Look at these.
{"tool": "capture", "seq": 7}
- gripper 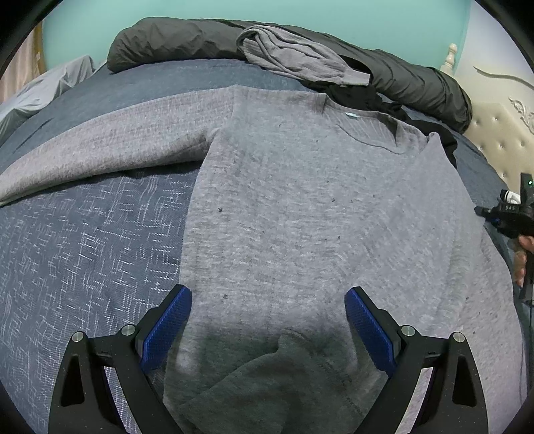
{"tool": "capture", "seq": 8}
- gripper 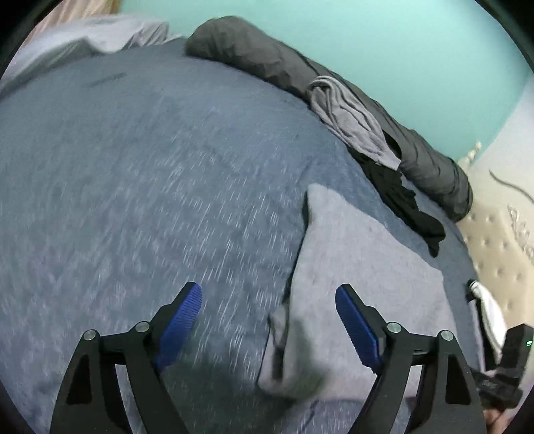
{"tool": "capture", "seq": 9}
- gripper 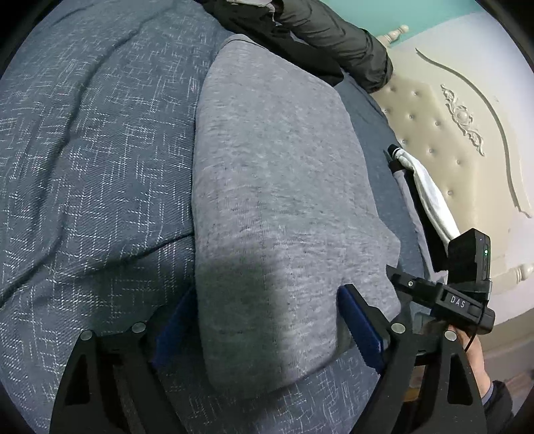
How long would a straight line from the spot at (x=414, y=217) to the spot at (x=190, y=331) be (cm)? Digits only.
54.0
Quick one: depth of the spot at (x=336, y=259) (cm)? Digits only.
12.0
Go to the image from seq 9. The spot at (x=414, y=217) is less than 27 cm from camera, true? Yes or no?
No.
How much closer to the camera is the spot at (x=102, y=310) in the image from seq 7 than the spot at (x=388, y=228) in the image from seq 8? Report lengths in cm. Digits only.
31.9
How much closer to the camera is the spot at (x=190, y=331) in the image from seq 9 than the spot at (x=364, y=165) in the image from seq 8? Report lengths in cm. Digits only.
47.1
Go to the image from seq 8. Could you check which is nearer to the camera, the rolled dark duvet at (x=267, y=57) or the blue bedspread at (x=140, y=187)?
blue bedspread
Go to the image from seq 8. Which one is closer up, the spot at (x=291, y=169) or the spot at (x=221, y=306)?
spot at (x=221, y=306)
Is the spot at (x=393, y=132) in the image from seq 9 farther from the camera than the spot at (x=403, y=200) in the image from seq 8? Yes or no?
Yes.
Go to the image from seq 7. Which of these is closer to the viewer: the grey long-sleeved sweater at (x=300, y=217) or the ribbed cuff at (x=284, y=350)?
ribbed cuff
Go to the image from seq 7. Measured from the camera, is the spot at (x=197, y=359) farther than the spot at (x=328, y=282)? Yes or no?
No.
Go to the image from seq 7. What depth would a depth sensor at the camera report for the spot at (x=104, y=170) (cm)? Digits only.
14.0
